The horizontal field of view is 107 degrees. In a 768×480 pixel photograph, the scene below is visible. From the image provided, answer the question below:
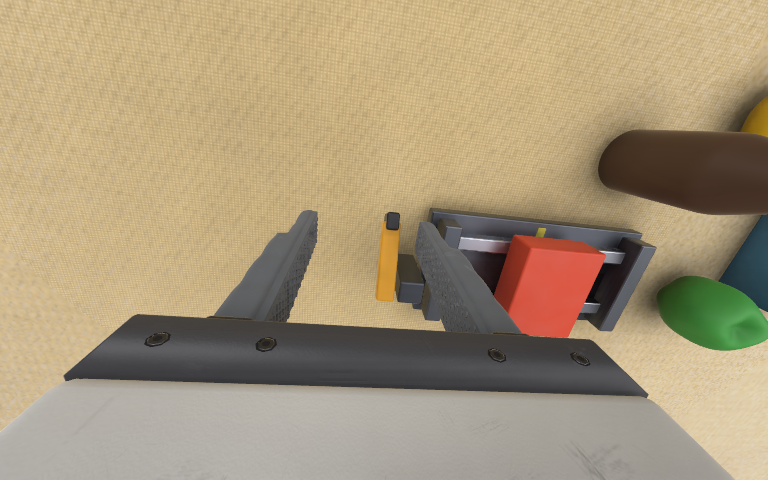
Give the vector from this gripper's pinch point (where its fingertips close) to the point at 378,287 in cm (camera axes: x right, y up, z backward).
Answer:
(0.8, -4.3, -1.2)

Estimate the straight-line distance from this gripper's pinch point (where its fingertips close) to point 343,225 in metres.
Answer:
0.074

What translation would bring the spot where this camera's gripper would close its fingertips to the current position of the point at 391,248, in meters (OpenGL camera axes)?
(0.018, -0.013, -0.012)

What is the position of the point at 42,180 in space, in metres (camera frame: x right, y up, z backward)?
(-0.291, 0.051, -0.241)

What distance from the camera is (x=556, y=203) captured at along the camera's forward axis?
28.3cm

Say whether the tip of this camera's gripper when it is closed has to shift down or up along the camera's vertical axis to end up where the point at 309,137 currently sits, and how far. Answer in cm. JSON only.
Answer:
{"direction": "up", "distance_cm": 8.2}

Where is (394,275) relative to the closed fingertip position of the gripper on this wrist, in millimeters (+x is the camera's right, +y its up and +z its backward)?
(20, -34, -13)

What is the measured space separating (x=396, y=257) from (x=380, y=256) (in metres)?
0.013

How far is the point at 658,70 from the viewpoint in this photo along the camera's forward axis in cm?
24.2

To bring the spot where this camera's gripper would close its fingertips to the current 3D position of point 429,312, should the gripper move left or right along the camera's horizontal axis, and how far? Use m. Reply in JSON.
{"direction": "right", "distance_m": 0.056}

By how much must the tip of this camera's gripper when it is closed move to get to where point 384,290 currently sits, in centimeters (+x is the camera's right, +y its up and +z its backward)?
(1.2, -4.5, -1.2)

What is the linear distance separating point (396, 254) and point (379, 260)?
1.4 cm

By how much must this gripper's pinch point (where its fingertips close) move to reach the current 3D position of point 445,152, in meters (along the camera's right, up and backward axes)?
(0.067, 0.073, -0.048)

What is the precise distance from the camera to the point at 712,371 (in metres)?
0.398

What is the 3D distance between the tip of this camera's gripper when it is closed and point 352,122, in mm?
101

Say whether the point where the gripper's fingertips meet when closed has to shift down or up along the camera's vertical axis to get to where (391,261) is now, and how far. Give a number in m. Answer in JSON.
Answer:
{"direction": "down", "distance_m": 0.023}

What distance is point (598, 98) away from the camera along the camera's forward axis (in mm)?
247

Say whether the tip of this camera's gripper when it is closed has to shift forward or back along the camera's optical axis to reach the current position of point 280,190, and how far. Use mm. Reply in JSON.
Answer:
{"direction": "forward", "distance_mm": 50}

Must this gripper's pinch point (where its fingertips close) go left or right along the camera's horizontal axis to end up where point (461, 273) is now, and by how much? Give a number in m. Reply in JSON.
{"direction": "right", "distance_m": 0.049}

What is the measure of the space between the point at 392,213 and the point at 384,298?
6.6 centimetres
